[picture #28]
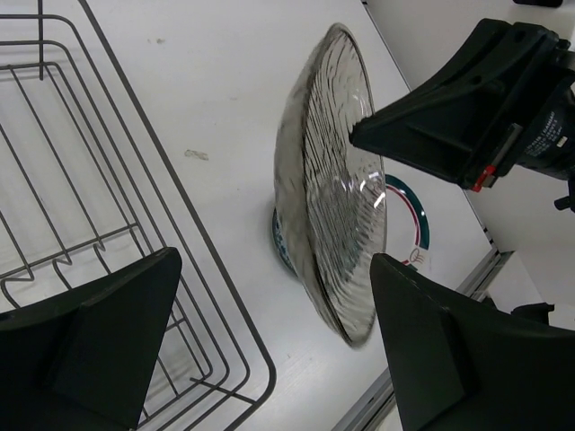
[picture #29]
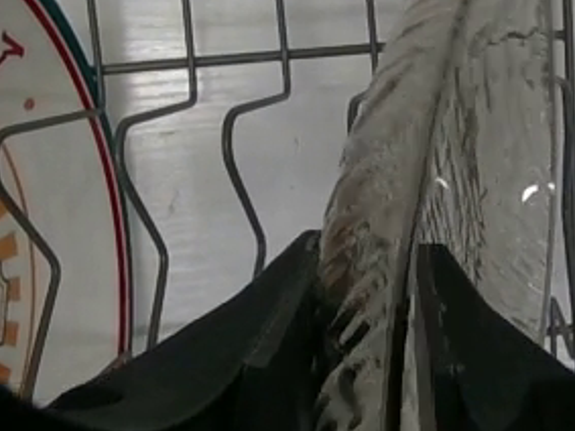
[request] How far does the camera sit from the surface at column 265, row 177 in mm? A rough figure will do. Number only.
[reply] 298
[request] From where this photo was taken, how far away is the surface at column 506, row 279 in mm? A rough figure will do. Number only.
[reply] 169
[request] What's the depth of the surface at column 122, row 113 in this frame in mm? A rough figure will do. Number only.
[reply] 292
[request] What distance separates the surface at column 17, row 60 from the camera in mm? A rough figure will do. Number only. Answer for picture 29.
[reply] 241
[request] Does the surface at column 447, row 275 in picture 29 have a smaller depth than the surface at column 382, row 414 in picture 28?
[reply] yep
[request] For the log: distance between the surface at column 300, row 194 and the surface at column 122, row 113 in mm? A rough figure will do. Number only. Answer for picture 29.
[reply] 69
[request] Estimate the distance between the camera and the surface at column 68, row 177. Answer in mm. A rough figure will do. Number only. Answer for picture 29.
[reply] 273
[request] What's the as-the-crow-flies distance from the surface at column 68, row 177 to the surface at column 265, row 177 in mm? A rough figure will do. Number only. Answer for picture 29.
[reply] 68
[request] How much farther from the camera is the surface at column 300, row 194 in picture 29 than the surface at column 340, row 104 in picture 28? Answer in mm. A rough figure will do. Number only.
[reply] 98
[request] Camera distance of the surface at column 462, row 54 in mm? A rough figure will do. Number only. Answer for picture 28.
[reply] 232
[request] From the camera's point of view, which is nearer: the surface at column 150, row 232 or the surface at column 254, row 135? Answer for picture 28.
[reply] surface at column 150, row 232
